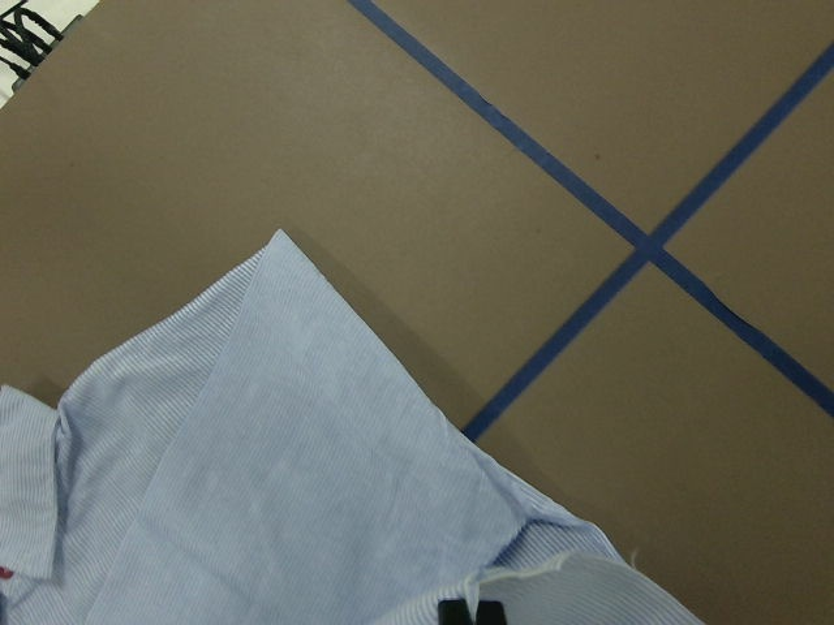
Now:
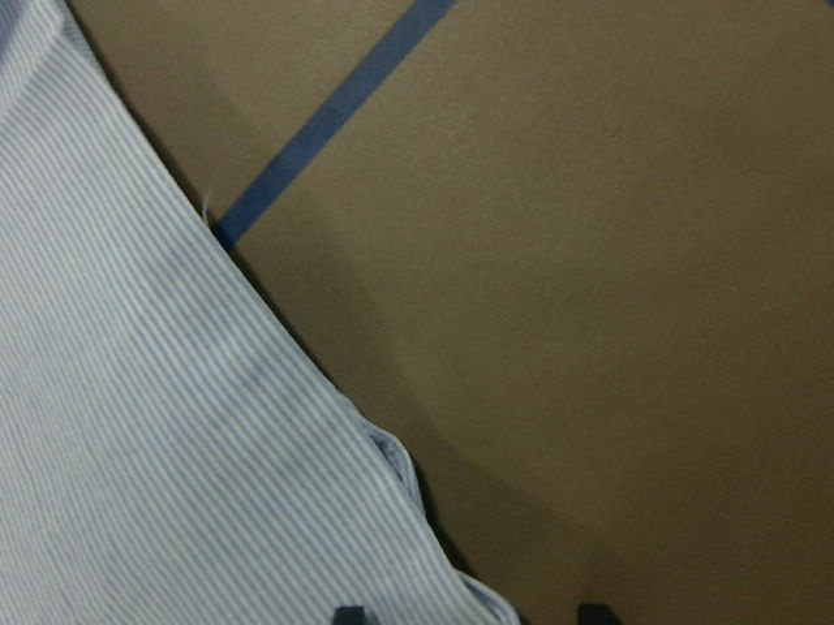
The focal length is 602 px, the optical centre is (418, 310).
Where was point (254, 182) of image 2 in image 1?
[470, 423]
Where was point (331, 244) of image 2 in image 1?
[518, 459]
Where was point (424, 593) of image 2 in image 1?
out of view
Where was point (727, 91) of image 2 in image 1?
[715, 393]
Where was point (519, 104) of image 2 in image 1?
[615, 391]
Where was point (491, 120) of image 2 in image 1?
[601, 398]
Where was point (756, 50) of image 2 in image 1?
[727, 374]
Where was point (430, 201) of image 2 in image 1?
[572, 438]
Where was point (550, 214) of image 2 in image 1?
[635, 448]
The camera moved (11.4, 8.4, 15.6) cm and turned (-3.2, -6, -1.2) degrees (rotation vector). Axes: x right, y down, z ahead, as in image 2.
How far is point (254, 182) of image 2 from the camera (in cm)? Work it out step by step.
Match in image 1: (470, 423)
Lens distortion: small
Without the rotation = (470, 423) rotated by (3.2, 6, 1.2) degrees = (532, 392)
Shift in x = 532 - 254 = 278 px
Pixels from centre = 532 - 418 = 114 px
Depth = (focal length * move right - pixels from centre * move ahead) / shift = (602 * 11.4 - 114 * 15.6) / 278 = (6862.8 - 1778.4) / 278 = 5084.4 / 278 = 18.3 cm
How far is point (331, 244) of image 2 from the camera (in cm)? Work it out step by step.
Match in image 1: (518, 459)
Lens distortion: small
Without the rotation = (518, 459) rotated by (3.2, 6, 1.2) degrees = (580, 429)
Shift in x = 580 - 331 = 249 px
Pixels from centre = 580 - 418 = 162 px
Depth = (focal length * move right - pixels from centre * move ahead) / shift = (602 * 11.4 - 162 * 15.6) / 249 = (6862.8 - 2527.2) / 249 = 4335.6 / 249 = 17.4 cm
